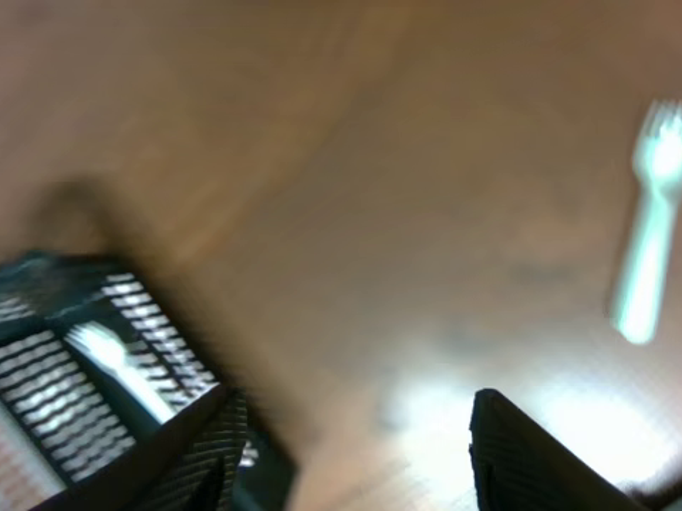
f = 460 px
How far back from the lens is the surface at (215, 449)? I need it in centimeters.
8.6
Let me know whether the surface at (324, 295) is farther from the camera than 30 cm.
yes
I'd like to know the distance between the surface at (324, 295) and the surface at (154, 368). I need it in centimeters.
17.2
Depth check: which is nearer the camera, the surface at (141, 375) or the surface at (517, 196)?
surface at (517, 196)
